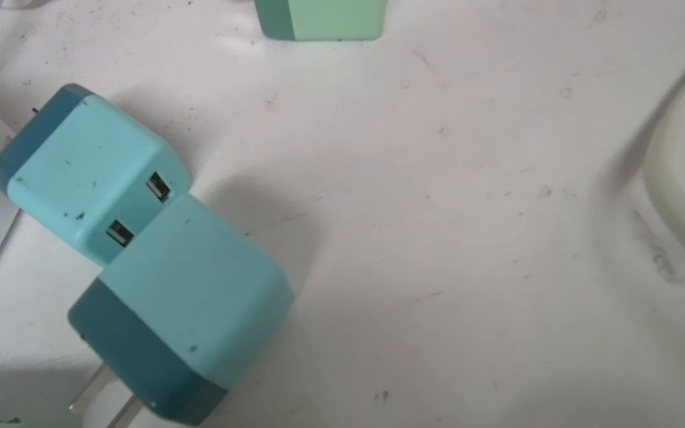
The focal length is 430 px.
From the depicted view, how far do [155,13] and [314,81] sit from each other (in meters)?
0.084

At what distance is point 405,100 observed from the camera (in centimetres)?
15.6

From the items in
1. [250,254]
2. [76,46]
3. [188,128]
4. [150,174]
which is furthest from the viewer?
[76,46]

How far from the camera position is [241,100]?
16.4cm

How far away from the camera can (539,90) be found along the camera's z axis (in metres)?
0.152

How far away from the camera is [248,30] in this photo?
0.180 metres

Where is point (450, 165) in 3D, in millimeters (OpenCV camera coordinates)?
(33, -14, 143)

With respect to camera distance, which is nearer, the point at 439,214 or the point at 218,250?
the point at 218,250

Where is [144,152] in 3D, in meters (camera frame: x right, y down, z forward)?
(-0.059, -0.017, 0.126)

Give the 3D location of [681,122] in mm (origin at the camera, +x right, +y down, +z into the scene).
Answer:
(97, -24, 137)

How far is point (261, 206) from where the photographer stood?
142 mm

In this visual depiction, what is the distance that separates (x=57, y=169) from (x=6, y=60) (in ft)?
0.347

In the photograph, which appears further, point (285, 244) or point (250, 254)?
point (285, 244)

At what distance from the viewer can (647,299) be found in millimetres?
118

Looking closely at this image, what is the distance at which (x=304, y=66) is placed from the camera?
16.8 centimetres

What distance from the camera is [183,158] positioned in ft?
0.506

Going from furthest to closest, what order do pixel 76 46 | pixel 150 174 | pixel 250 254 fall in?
pixel 76 46, pixel 150 174, pixel 250 254

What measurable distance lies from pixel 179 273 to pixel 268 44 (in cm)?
10.4

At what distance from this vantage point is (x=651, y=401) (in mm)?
107

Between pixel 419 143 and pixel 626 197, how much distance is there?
0.061 meters

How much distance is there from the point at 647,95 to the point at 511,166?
0.157ft

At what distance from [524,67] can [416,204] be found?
61 millimetres

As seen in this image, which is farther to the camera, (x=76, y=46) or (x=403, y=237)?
(x=76, y=46)
